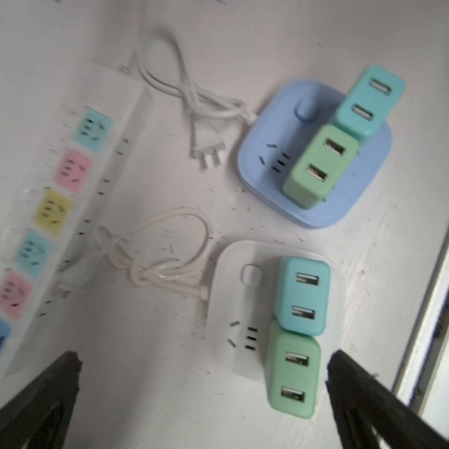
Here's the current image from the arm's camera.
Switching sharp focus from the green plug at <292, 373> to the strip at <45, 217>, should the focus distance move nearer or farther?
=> farther
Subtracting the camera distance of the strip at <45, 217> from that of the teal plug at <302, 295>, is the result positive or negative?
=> negative
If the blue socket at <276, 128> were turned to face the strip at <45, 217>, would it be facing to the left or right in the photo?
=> left
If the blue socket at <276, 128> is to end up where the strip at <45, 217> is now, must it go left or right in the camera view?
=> left
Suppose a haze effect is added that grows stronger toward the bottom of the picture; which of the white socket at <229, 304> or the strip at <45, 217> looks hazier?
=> the white socket
